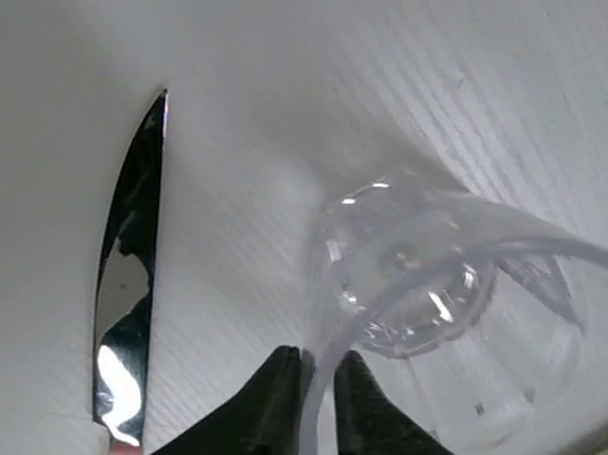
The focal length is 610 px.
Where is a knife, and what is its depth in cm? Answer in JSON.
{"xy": [127, 266], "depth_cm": 18.7}
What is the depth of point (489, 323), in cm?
20.6
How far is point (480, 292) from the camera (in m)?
0.20
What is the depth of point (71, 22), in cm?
15.9
